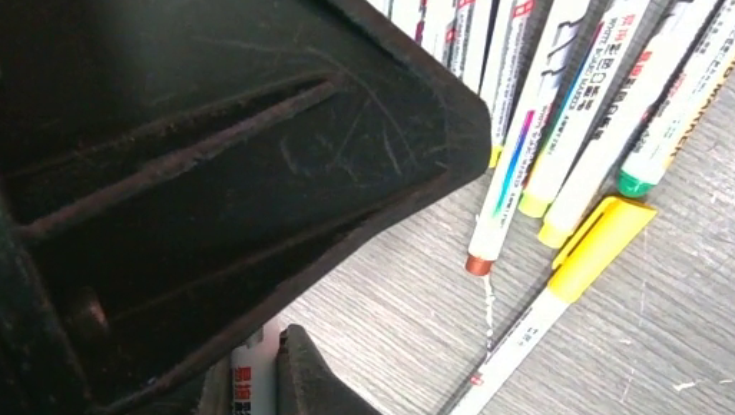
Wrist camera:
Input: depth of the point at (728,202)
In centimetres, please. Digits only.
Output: 22.1
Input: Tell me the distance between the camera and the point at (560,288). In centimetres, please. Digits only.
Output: 23.2
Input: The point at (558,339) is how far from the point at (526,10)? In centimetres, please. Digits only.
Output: 12.2
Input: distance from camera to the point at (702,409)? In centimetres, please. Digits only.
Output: 24.5
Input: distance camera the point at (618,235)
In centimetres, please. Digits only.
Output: 22.0
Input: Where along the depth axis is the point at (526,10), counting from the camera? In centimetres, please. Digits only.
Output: 20.7
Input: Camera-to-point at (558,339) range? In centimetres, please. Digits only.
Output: 24.9
